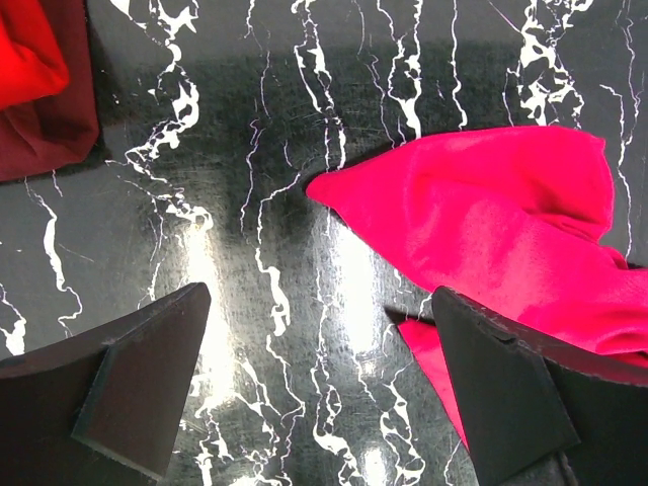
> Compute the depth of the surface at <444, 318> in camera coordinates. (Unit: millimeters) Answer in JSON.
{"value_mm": 142}
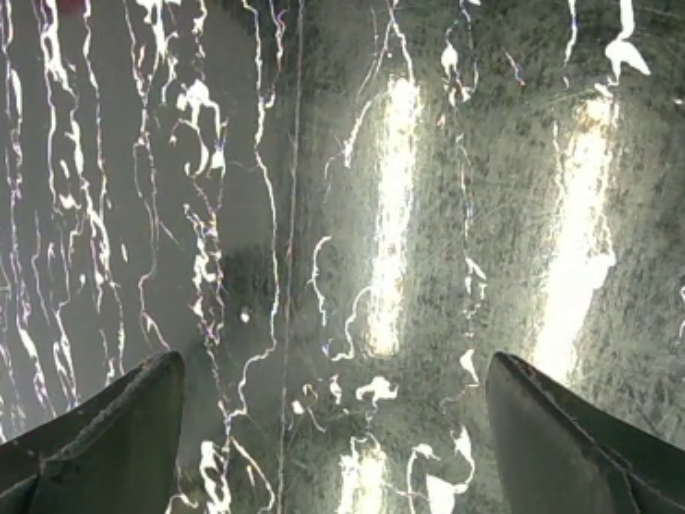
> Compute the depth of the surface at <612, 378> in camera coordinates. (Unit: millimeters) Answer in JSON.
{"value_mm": 222}
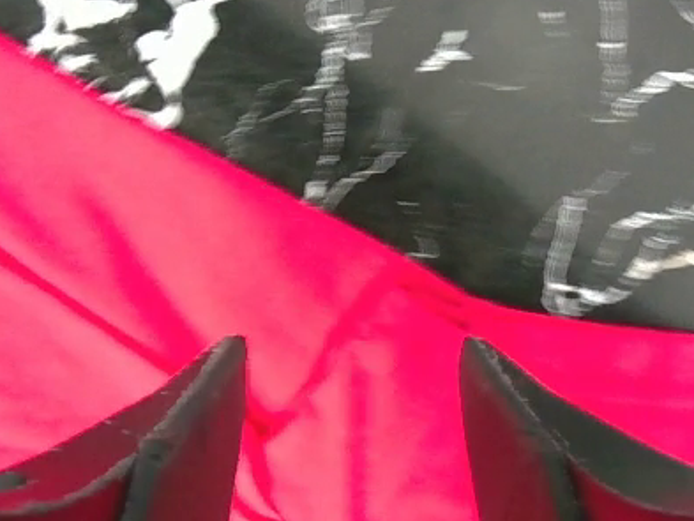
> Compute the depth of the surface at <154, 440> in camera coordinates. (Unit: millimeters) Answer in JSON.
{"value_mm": 92}
